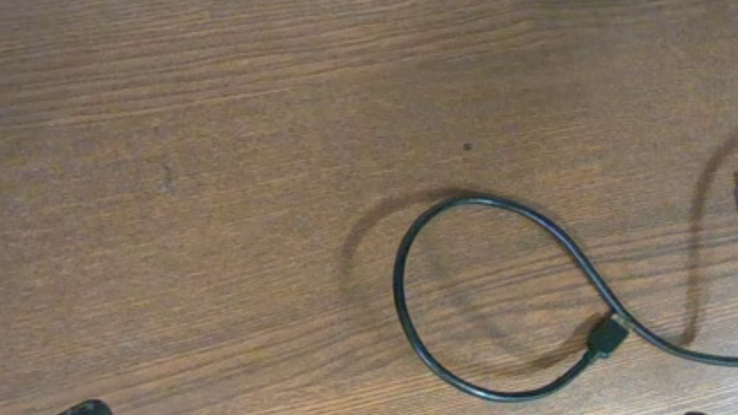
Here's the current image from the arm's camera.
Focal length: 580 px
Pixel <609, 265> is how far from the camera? Pixel <609, 265> sits about 33.4 centimetres away.
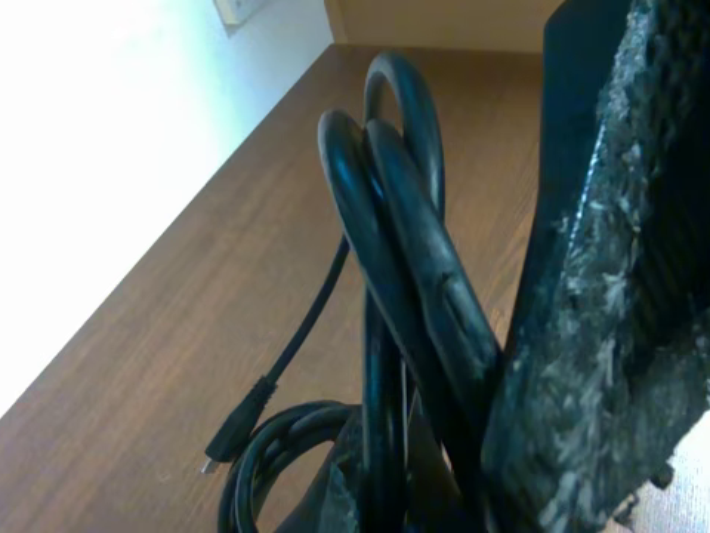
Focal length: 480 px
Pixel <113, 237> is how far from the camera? Pixel <113, 237> sits about 55.6 centimetres away.
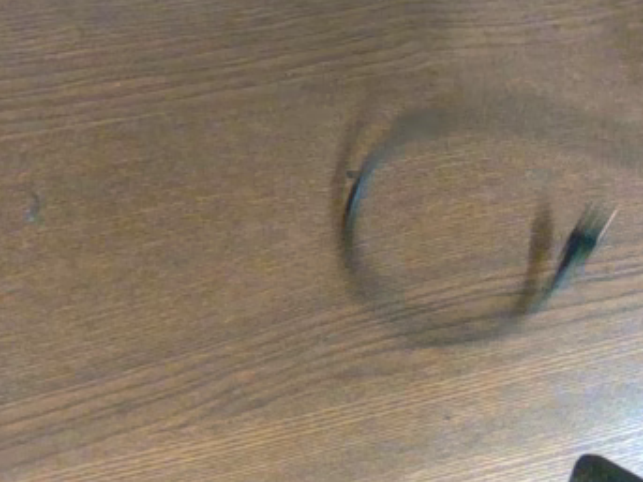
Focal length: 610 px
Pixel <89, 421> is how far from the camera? Pixel <89, 421> sits about 30.2 centimetres away.
